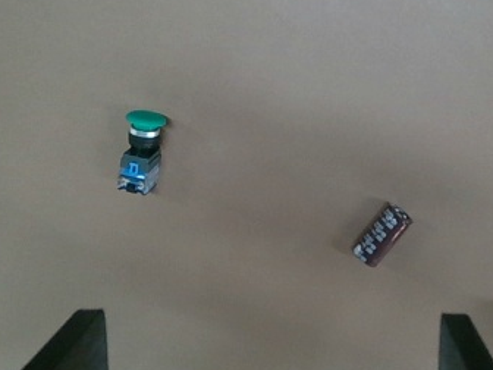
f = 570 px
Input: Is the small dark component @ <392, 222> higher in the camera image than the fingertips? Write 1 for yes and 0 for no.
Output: 1
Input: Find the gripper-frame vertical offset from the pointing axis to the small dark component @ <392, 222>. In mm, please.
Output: down: 87mm
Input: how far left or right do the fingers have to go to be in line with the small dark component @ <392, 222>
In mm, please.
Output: right: 90mm
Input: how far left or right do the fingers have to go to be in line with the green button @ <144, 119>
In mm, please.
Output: left: 153mm
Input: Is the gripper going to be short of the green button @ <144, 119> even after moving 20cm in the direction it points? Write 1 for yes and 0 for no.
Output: 1
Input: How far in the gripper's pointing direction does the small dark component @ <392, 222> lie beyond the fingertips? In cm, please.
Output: 39cm
